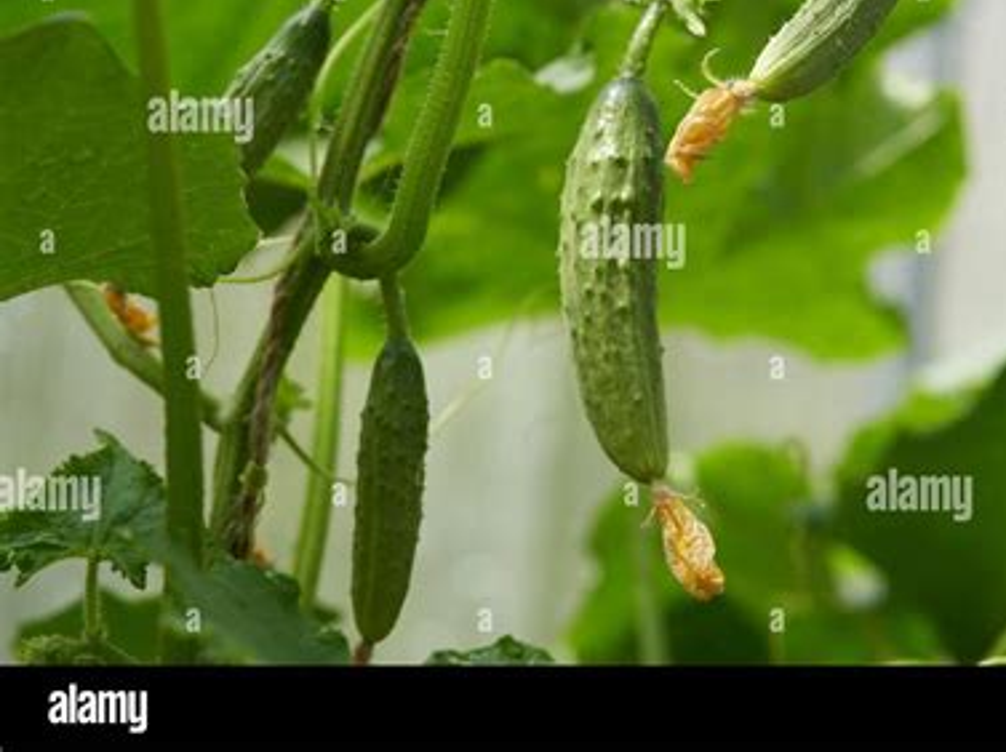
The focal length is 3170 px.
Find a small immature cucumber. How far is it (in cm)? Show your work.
Location: (617, 284)
Edge pixels: (607, 86), (639, 481)
Span in the image = sqrt((639 - 607)^2 + (481 - 86)^2) = 396 px
True span: about 8.6 cm
Distance from the camera = focal length * true span / span in the image = 3170 * 8.6 / 396 = 68.8 cm
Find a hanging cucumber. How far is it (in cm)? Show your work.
Location: (388, 478)
Edge pixels: (364, 657), (393, 281)
Span in the image = sqrt((393 - 364)^2 + (657 - 281)^2) = 377 px
True span: about 8.4 cm
Distance from the camera = focal length * true span / span in the image = 3170 * 8.4 / 377 = 70.6 cm
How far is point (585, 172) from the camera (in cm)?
69.4
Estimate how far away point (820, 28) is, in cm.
67.7
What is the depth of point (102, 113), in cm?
69.0
